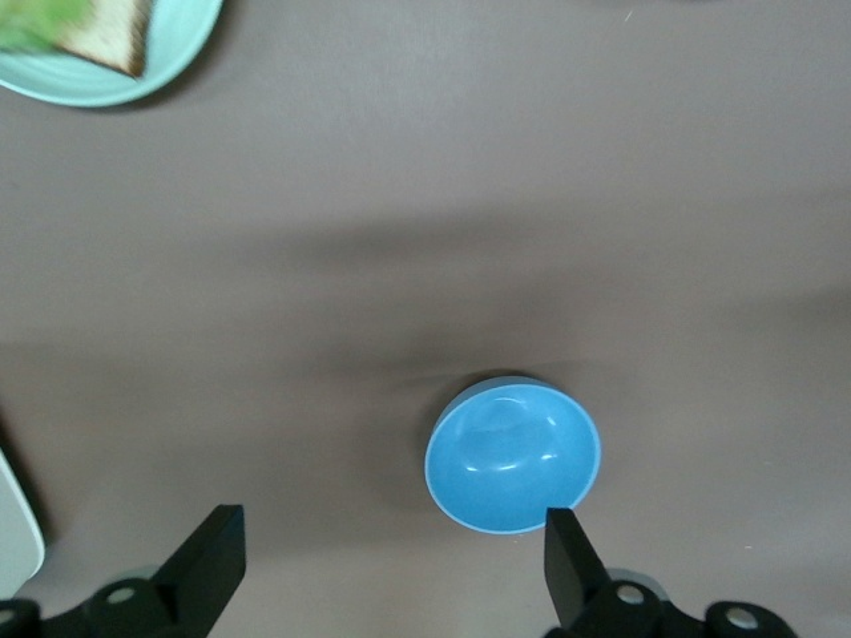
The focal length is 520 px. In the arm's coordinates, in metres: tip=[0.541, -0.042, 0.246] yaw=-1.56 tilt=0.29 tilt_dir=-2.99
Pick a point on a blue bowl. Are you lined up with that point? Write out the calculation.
Blue bowl: at (512, 452)
Spot straight below the gripper: (401, 290)
Error right in the picture: about 0.087 m
Error up in the picture: about -0.142 m
Picture right, in the arm's axes = (cos(yaw), sin(yaw)) = (cos(-1.56), sin(-1.56)) = (0.011, -1.000)
Picture up, in the arm's axes = (-sin(yaw), cos(yaw)) = (1.000, 0.011)
Move = error right * picture right + error up * picture up = 0.087 * (0.011, -1.000) + (-0.142) * (1.000, 0.011) = (-0.141, -0.089) m
New position = tip + move = (0.541, -0.042) + (-0.141, -0.089) = (0.400, -0.131) m
Length of the move = sqrt((-0.141)^2 + (-0.089)^2) = 0.167 m
Lined up (within 0.02 m)? 0.167 >= 0.02, so no
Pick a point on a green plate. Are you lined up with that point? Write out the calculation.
Green plate: at (57, 79)
Spot straight below the gripper: (401, 290)
Error right in the picture: about -0.206 m
Error up in the picture: about 0.149 m
Picture right, in the arm's axes = (cos(yaw), sin(yaw)) = (cos(-1.56), sin(-1.56)) = (0.011, -1.000)
Picture up, in the arm's axes = (-sin(yaw), cos(yaw)) = (1.000, 0.011)
Move = error right * picture right + error up * picture up = -0.206 * (0.011, -1.000) + 0.149 * (1.000, 0.011) = (0.147, 0.208) m
New position = tip + move = (0.541, -0.042) + (0.147, 0.208) = (0.688, 0.166) m
Length of the move = sqrt(0.147^2 + 0.208^2) = 0.255 m
Lined up (within 0.02 m)? 0.255 >= 0.02, so no
